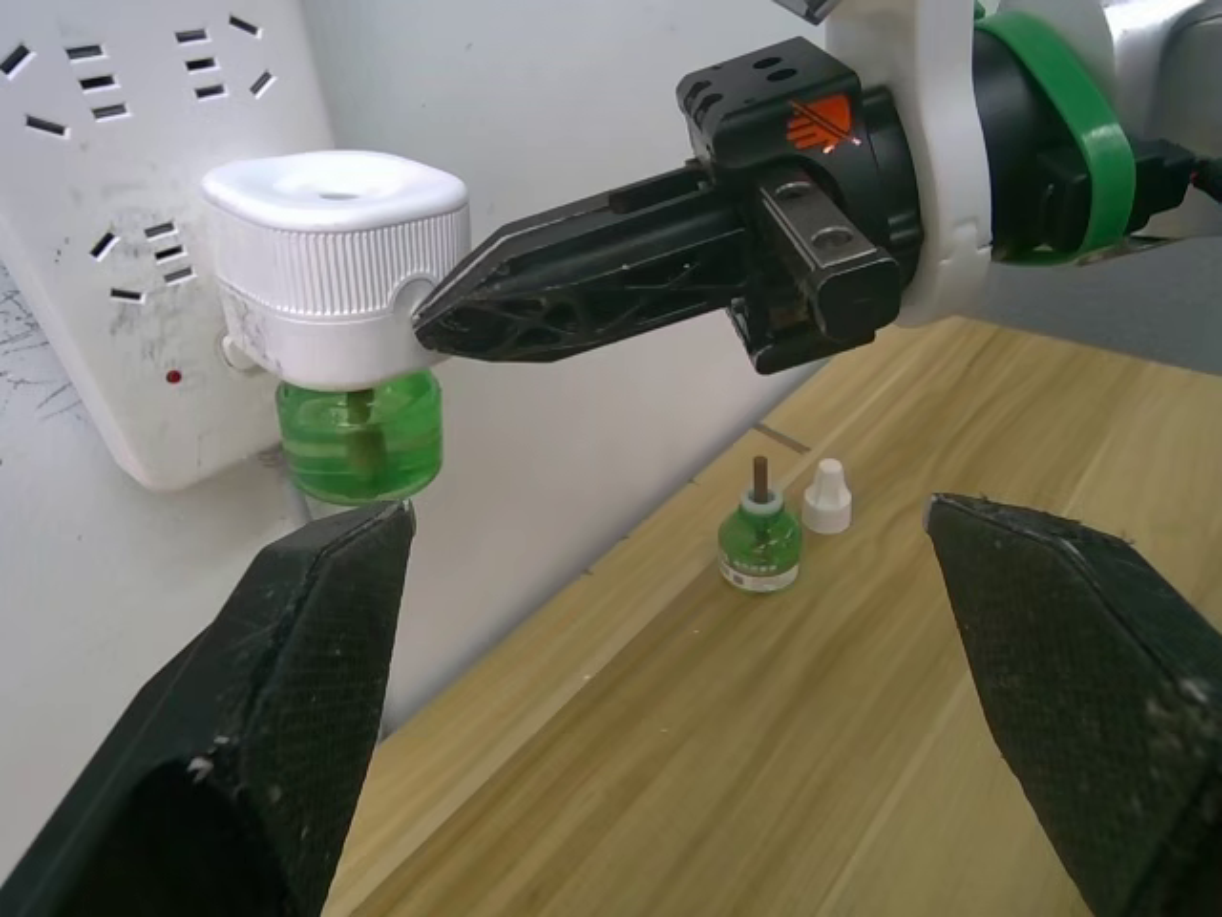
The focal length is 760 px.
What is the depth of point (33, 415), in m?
0.22
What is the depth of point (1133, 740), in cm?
6.4
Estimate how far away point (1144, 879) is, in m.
0.06
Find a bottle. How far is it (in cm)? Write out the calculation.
Location: (760, 535)
Edges: (724, 525), (799, 525)
Apparent span = 799 - 724 = 75 px
Actual span ~ 4.1 cm
Depth = focal length * actual span / apparent span = 760 * 4.1 / 75 = 41.5 cm
